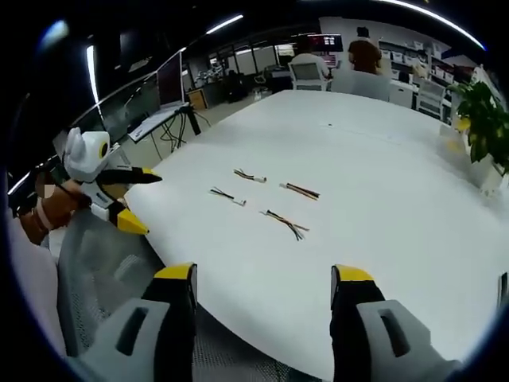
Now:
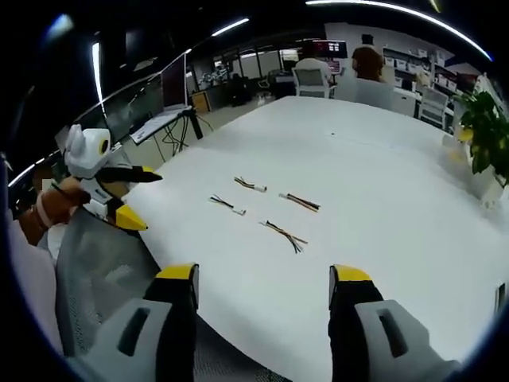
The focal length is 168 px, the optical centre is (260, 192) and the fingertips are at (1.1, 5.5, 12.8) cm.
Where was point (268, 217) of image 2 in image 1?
[268, 207]
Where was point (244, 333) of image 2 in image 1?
[247, 326]
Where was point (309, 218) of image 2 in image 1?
[309, 206]
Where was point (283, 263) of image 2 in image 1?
[285, 251]
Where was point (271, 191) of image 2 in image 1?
[271, 181]
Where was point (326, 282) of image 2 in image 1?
[328, 281]
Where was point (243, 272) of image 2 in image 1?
[245, 262]
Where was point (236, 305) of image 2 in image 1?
[238, 298]
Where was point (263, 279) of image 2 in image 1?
[265, 268]
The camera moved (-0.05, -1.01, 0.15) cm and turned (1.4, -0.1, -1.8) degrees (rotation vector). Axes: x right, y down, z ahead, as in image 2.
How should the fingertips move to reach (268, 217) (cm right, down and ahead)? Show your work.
Match in image 1: (268, 207)
Lens distortion: small
Corrected for the turn = (268, 207) rotated by (-1.4, 0.1, 1.8) degrees = (268, 211)
Parallax in y = 211 - 217 = -6 px, too small to triangulate
Depth ~ 29.6 cm
Right of the camera ~ 1.5 cm
Down from the camera ~ 4.6 cm
Offset = (right, down, depth) - fingertips = (1.5, 4.6, 29.6) - (1.1, 5.5, 12.8) = (0.4, -0.9, 16.8) cm
If I closed now, would that point be between the fingertips? no
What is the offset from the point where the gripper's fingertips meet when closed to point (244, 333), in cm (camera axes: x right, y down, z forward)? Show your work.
Match in image 1: (247, 326)
Lens distortion: too large to triangulate
Depth ~ 15.6 cm
Right of the camera ~ -2.0 cm
Down from the camera ~ 18.0 cm
Offset = (right, down, depth) - fingertips = (-2.0, 18.0, 15.6) - (1.1, 5.5, 12.8) = (-3.1, 12.5, 2.8) cm
If I closed now, would that point be between the fingertips? no
